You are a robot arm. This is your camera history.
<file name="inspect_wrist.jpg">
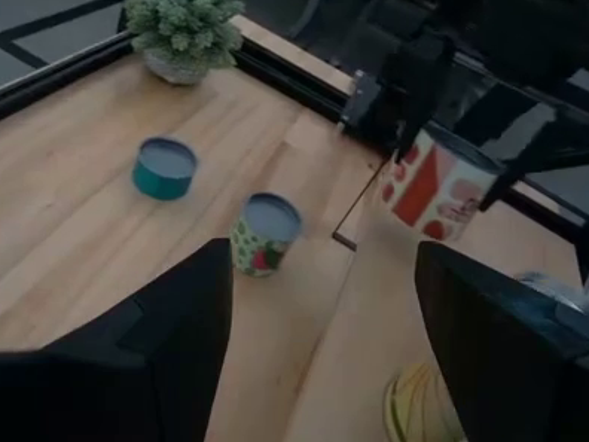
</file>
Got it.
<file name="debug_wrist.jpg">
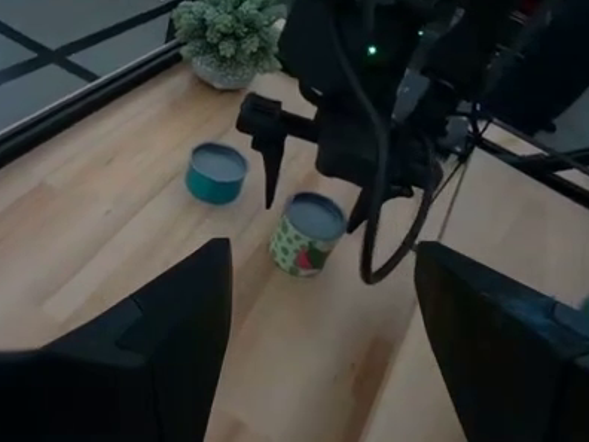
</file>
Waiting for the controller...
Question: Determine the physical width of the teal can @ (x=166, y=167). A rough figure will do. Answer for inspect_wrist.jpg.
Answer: About 2 inches, judging by the image.

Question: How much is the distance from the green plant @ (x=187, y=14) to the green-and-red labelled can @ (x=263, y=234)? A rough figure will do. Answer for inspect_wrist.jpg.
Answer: They're about 12 inches apart.

